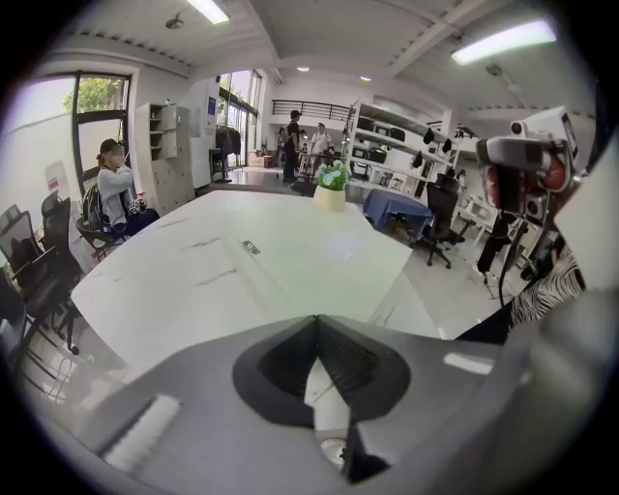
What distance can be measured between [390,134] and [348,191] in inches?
55.44

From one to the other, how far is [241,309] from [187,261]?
0.16 m

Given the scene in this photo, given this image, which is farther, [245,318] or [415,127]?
[415,127]

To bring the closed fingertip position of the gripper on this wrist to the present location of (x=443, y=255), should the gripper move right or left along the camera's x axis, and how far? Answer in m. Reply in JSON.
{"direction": "right", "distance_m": 1.900}

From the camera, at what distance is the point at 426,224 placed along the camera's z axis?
1.60 m

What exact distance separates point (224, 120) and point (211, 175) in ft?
7.31

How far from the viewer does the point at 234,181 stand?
3.13 metres

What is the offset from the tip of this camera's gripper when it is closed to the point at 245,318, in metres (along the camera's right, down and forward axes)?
(-0.094, 0.040, 0.053)

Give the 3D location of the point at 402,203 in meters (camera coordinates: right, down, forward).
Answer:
(1.040, -0.484, 1.503)

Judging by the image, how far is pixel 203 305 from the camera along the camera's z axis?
0.16 m

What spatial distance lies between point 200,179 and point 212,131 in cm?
159.8

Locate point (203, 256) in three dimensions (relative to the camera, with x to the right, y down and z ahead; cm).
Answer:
(-21.4, 2.3, 24.4)

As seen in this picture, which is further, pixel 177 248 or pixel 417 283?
pixel 417 283

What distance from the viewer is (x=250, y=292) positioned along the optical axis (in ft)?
0.65

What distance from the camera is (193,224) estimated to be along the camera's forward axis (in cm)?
33.8

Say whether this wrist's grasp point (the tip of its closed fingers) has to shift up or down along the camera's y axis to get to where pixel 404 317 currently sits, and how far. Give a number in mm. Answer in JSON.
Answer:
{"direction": "down", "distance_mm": 56}

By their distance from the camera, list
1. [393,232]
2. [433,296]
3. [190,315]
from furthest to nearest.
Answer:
[393,232]
[433,296]
[190,315]

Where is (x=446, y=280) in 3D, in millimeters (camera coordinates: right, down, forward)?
(1651, 446, 1406)

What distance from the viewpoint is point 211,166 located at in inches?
117.94

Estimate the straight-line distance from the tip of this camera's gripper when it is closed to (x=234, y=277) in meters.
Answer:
0.17

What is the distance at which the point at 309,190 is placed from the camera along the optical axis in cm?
232.2

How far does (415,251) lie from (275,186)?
2.96 metres

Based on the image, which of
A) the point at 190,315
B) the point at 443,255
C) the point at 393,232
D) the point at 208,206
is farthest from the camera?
the point at 393,232

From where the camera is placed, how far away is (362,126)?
1.74 meters

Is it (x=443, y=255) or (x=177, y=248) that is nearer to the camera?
(x=177, y=248)

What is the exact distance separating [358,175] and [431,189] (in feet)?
21.07

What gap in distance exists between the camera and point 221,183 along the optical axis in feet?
9.52
